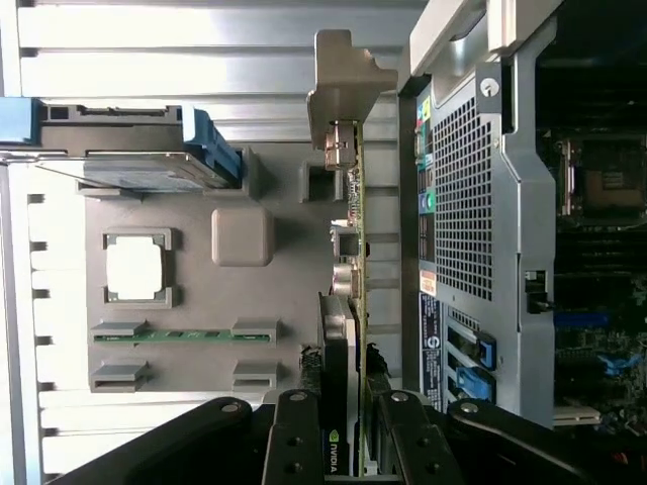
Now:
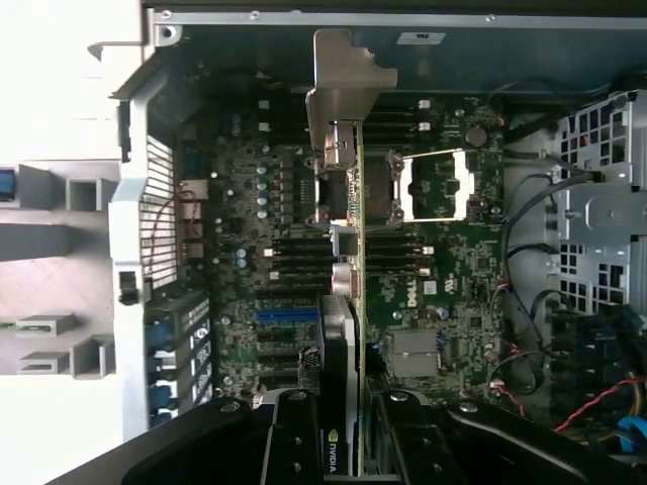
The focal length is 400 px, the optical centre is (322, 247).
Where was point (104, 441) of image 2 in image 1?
hidden
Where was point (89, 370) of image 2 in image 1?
hidden
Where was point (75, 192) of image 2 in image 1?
[309, 178]
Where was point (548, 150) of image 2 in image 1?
out of view
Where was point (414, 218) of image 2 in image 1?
out of view
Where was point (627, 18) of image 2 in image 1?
out of view
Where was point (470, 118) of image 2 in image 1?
out of view
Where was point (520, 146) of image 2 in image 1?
out of view
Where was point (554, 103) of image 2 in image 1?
out of view
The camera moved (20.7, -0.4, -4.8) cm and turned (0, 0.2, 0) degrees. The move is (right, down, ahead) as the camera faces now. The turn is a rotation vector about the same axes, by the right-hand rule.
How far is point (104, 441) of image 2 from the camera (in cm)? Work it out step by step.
Match in image 1: hidden, so can't triangulate
Depth by eye ≈ 39.4 cm
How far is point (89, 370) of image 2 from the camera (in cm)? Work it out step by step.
Match in image 1: hidden, so can't triangulate
Depth by eye ≈ 36.1 cm
